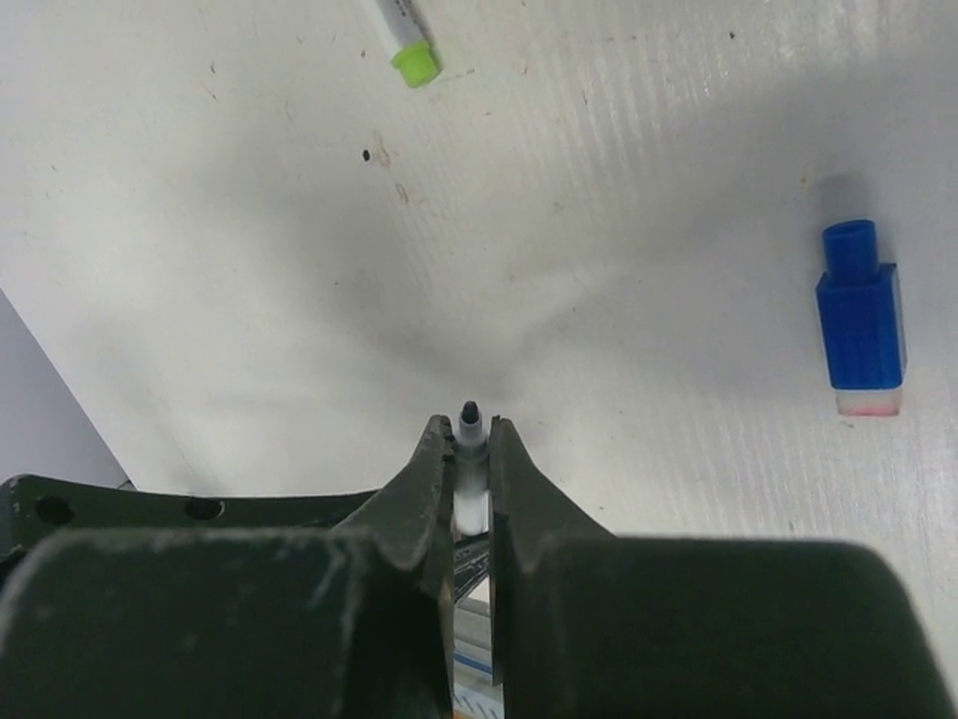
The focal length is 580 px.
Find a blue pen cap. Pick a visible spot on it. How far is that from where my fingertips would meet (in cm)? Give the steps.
Where the fingertips would meet: pixel (475, 432), depth ≈ 14.9 cm
Blue pen cap: pixel (859, 307), depth ≈ 11.1 cm
Forward = object depth - fingertip depth = 11.1 - 14.9 = -3.8 cm
Right of the fingertips ≈ 7.4 cm
Down from the fingertips ≈ -2.8 cm
Total distance = sqrt(forward^2 + right^2 + down^2) = sqrt((-3.8)^2 + 7.4^2 + (-2.8)^2) = 8.8 cm
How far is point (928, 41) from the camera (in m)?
0.096
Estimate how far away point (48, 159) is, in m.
0.332
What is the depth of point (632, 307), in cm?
15.3
